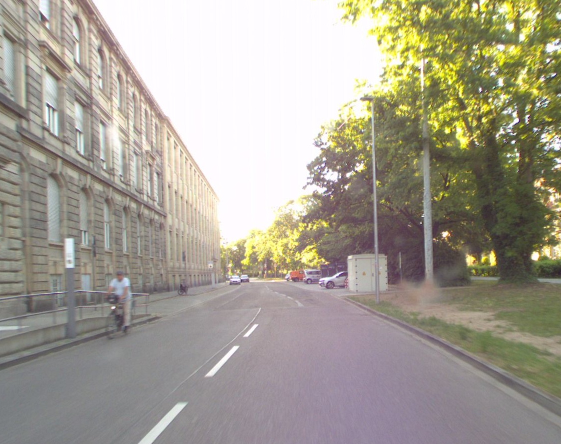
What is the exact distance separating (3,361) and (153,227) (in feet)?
104

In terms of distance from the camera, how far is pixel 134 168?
34.7m

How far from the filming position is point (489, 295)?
1872 cm

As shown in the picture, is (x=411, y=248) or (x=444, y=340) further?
(x=411, y=248)

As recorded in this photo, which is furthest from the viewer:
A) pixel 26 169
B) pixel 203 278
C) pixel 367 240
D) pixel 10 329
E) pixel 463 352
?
pixel 203 278

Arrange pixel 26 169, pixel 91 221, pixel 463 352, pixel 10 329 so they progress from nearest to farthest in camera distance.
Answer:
pixel 463 352
pixel 10 329
pixel 26 169
pixel 91 221

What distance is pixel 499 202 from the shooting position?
20.8 m

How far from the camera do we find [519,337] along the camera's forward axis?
908cm

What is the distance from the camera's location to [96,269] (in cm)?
2590

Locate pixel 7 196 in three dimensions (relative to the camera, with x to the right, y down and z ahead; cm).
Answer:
(-837, -69, 1558)

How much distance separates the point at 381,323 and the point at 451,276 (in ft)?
64.5

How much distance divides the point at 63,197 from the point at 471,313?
18157 mm

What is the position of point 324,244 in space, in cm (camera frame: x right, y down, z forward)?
(621, 314, 6600)

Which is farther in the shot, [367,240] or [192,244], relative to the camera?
[192,244]

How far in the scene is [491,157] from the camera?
838 inches

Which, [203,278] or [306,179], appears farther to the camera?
[203,278]

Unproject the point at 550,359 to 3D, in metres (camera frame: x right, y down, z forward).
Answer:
(3.96, 1.99, 6.75)

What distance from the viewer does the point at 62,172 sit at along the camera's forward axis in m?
22.4

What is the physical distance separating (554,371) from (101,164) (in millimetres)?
27580

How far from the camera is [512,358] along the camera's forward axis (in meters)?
7.09

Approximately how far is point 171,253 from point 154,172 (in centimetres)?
903

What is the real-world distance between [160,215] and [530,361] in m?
38.1

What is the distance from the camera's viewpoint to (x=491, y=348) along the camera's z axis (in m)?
7.95
